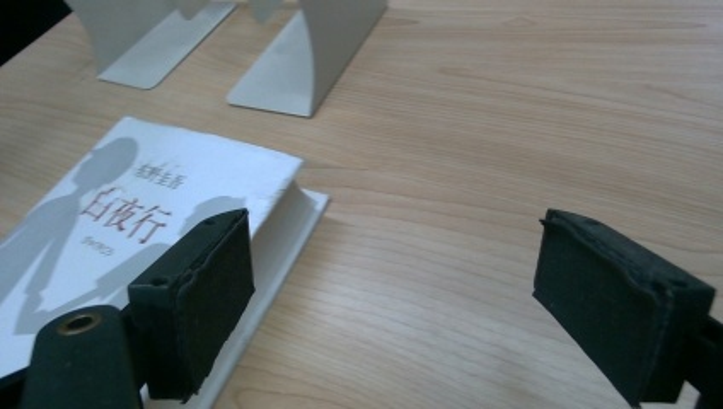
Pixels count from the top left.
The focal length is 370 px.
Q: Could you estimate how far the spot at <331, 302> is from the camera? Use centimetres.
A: Judging by eye, the spot at <331, 302> is 17.8 centimetres from the camera.
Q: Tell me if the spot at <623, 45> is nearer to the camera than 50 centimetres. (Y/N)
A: Y
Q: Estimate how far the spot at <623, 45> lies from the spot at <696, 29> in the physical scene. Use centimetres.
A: The actual distance between the spot at <696, 29> and the spot at <623, 45> is close to 3.7 centimetres.
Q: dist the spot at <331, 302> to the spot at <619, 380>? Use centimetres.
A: A straight line from the spot at <331, 302> to the spot at <619, 380> would be 12.8 centimetres long.
